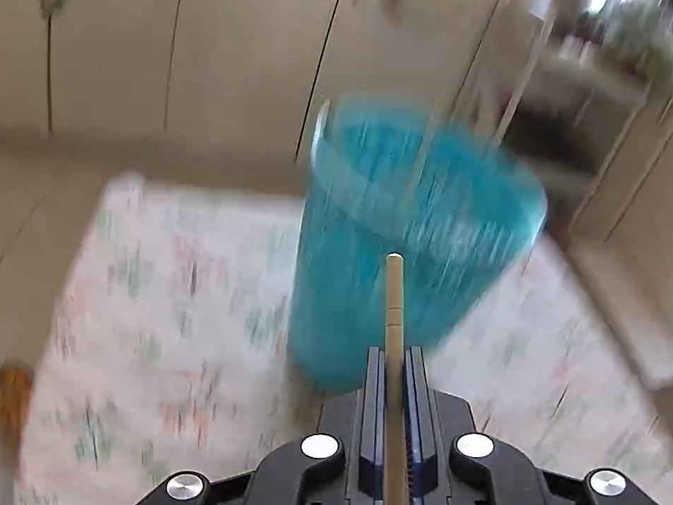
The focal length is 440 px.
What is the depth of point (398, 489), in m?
0.107
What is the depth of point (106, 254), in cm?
29.0
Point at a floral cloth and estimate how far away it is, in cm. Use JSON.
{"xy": [164, 369], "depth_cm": 24.5}
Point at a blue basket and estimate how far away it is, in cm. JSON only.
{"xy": [461, 214], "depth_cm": 28.2}
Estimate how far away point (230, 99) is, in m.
0.979
